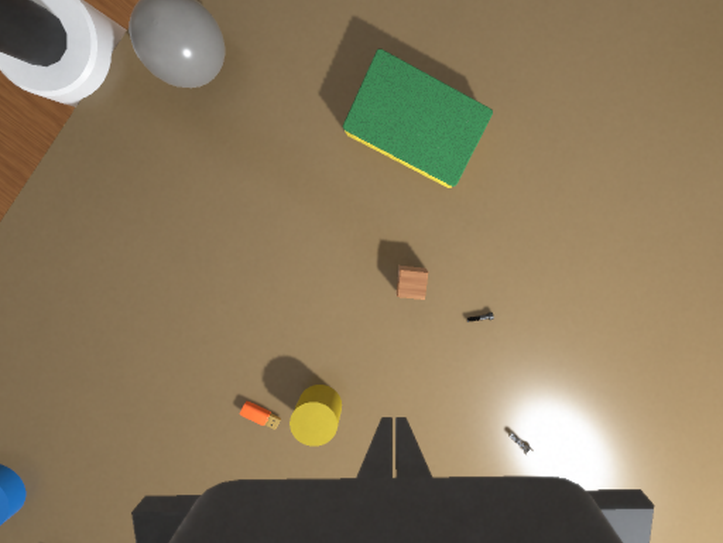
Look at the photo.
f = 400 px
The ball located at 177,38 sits 12 in from the camera.
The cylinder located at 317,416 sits 15 in from the camera.
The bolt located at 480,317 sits 15 in from the camera.
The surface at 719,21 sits 13 in from the camera.
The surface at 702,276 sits 15 in from the camera.
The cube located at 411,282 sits 14 in from the camera.
